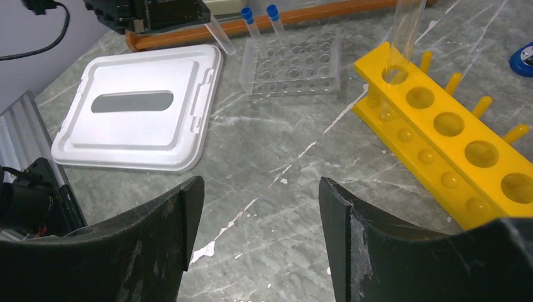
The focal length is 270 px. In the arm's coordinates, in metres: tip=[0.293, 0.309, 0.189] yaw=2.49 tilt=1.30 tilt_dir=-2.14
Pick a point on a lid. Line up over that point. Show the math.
Lid: pixel (134, 127)
Spot straight below the gripper: (310, 228)
Offset right in the image ≈ -0.265 m
Offset up in the image ≈ 0.160 m
Image right, in the arm's axes = (cos(yaw), sin(yaw)) = (cos(2.49), sin(2.49)) = (-0.795, 0.606)
Image up, in the arm's axes = (-sin(yaw), cos(yaw)) = (-0.606, -0.795)
Move = offset right × image right + offset up × image up = -0.265 × (-0.795, 0.606) + 0.160 × (-0.606, -0.795) = (0.114, -0.288) m
New position = tip + move = (0.293, 0.309) + (0.114, -0.288) = (0.407, 0.021) m
Distance to move = √(0.114² + (-0.288)²) = 0.310 m
Lined up to begin with (within 0.02 m)? 0.310 ≥ 0.02, so no
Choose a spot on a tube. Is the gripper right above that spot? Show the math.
Tube: pixel (215, 29)
Spot straight below the gripper: (310, 228)
Offset right in the image ≈ -0.081 m
Offset up in the image ≈ 0.209 m
Image right, in the arm's axes = (cos(yaw), sin(yaw)) = (cos(2.49), sin(2.49)) = (-0.795, 0.606)
Image up, in the arm's axes = (-sin(yaw), cos(yaw)) = (-0.606, -0.795)
Move = offset right × image right + offset up × image up = -0.081 × (-0.795, 0.606) + 0.209 × (-0.606, -0.795) = (-0.062, -0.215) m
New position = tip + move = (0.293, 0.309) + (-0.062, -0.215) = (0.231, 0.094) m
Distance to move = √((-0.062)² + (-0.215)²) = 0.224 m
Lined up (within 0.02 m)? 0.224 ≥ 0.02, so no
